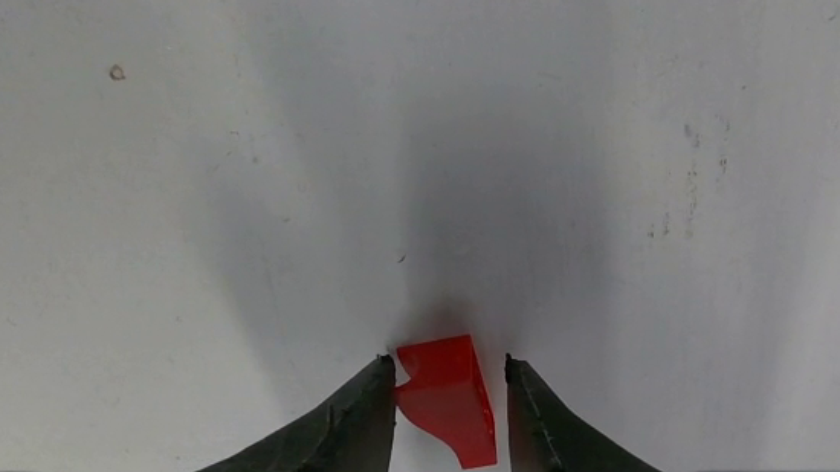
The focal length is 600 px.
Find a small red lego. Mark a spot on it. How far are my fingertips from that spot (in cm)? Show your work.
Where the fingertips would meet: at (448, 370), depth ≈ 14.9 cm
Small red lego: at (451, 399), depth ≈ 14.3 cm
Forward = object depth − fingertip depth = 14.3 − 14.9 = -0.6 cm
Right of the fingertips ≈ 0.1 cm
Down from the fingertips ≈ 0.6 cm
Total distance = √(forward² + right² + down²) = √((-0.6)² + 0.1² + 0.6²) = 0.9 cm
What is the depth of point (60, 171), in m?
0.119
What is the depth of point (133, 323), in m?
0.142
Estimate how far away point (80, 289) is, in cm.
13.6
